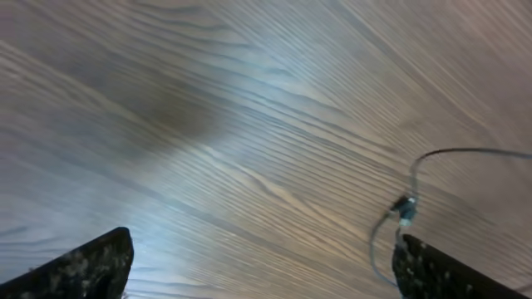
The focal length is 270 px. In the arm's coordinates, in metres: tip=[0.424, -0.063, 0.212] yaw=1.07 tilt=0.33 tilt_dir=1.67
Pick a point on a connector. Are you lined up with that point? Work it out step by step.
Connector: pixel (406, 207)
Where the gripper would land: (213, 128)
Error right in the picture ~ 0.273 m
Error up in the picture ~ -0.128 m
Picture right, in the arm's axes = (cos(yaw), sin(yaw)) = (cos(1.07), sin(1.07)) = (0.480, 0.877)
Picture up, in the arm's axes = (-sin(yaw), cos(yaw)) = (-0.877, 0.480)
Move = error right * picture right + error up * picture up = 0.273 * (0.480, 0.877) + (-0.128) * (-0.877, 0.480) = (0.243, 0.178) m
New position = tip + move = (0.424, -0.063) + (0.243, 0.178) = (0.667, 0.115) m
Distance to move = sqrt(0.243**2 + 0.178**2) = 0.301 m
Lined up (within 0.02 m)? 0.301 >= 0.02, so no
